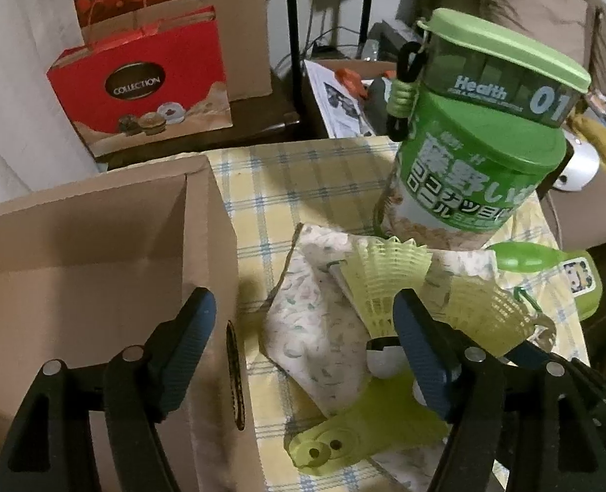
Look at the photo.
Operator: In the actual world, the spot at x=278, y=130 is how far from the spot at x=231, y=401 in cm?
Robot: 54.3 cm
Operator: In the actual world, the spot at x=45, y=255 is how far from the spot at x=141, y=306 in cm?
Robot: 11.8 cm
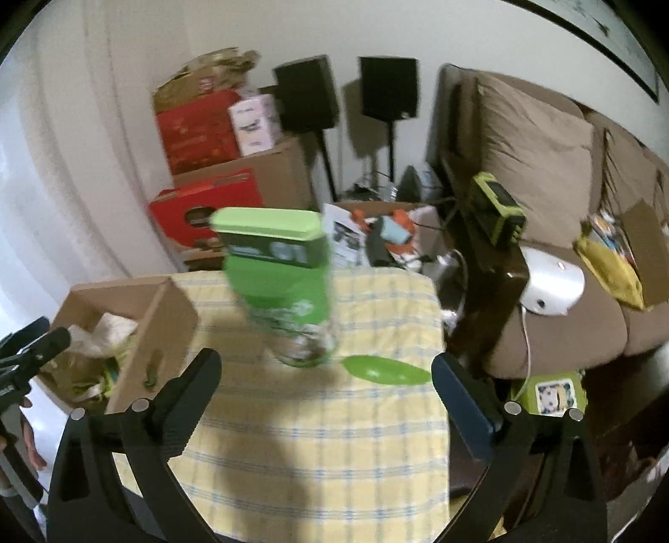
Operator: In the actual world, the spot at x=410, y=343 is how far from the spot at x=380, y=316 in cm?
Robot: 5.8 cm
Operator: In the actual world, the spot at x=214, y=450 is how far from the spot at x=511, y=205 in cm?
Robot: 59.3 cm
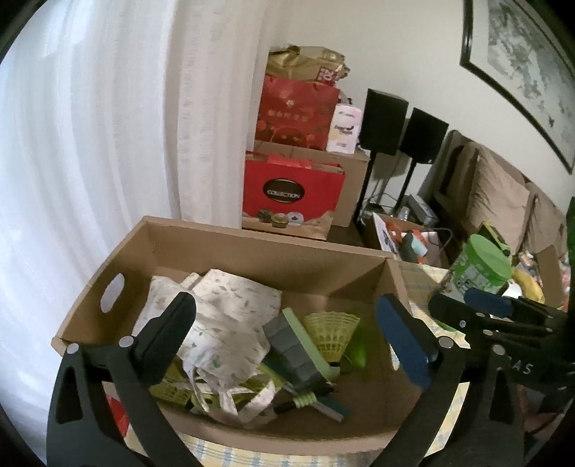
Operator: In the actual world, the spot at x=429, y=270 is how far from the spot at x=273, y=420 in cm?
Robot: 41.3 cm
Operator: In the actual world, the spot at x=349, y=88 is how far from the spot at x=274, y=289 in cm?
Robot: 92.6 cm
